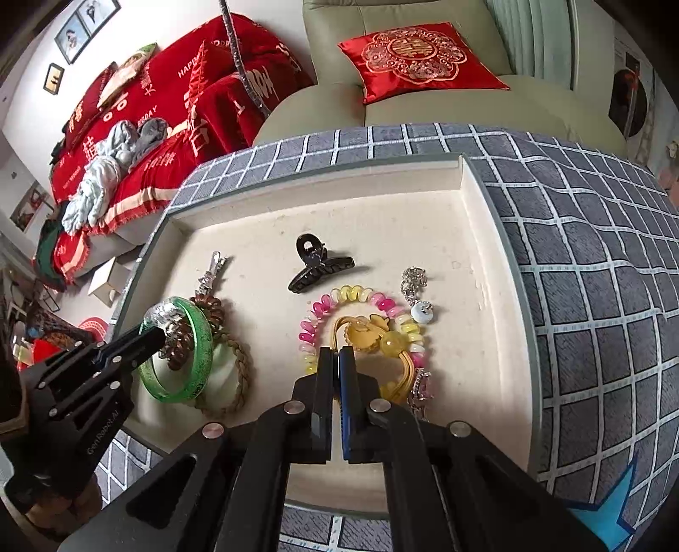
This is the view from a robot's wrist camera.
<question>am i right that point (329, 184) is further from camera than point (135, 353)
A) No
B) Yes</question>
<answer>B</answer>
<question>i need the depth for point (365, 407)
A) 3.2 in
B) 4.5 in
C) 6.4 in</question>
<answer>A</answer>
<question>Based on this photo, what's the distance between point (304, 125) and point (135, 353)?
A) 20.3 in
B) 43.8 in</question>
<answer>A</answer>
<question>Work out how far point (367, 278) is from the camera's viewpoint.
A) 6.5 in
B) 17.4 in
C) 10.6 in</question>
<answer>A</answer>
